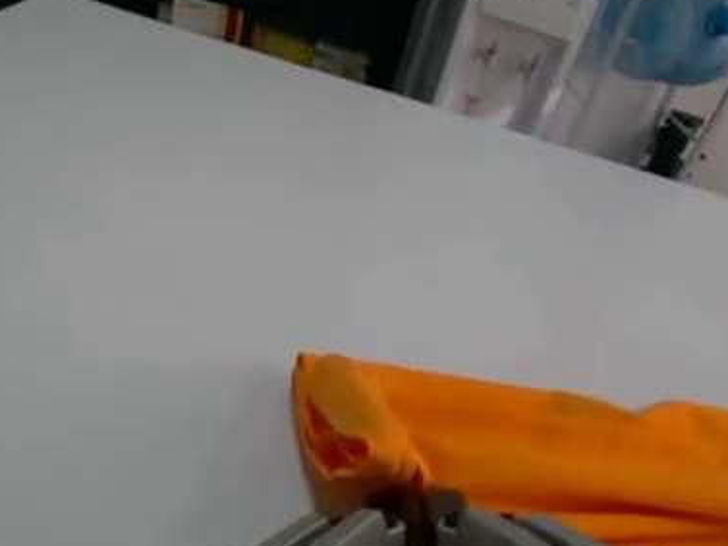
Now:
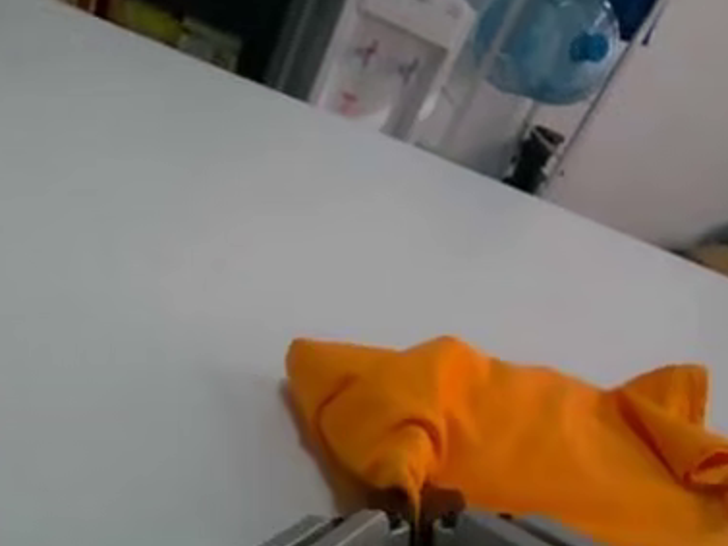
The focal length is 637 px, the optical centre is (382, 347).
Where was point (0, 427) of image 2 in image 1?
[153, 347]
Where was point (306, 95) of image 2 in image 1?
[429, 100]
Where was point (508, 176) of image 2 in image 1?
[645, 164]
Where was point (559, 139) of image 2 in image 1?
[697, 122]
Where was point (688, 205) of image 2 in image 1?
out of view
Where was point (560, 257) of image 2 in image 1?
[670, 227]
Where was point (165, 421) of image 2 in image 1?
[275, 349]
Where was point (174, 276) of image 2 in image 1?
[289, 244]
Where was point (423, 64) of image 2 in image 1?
[545, 60]
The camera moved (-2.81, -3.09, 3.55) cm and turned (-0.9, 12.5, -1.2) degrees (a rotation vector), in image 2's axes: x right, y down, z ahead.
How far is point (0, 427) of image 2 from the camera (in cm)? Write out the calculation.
Same point in image 1: (153, 347)
Lens distortion: small
With the camera's turn undone = (153, 347) rotated by (0.9, -12.5, 1.2) degrees = (-20, 329)
Parallax in y = 329 - 427 = -98 px
Pixels from centre = 329 - 347 = -18 px
Depth = (focal length * move down - pixels from centre * move ahead) / parallax = (637 * (-3.09) - (-18) * 3.55) / (-98) = (-1968.33 - (-63.9)) / (-98) = -1904.43 / (-98) = 19.4 cm
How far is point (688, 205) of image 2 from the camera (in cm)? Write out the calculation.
Same point in image 1: out of view, so can't triangulate
Depth: about 235.1 cm
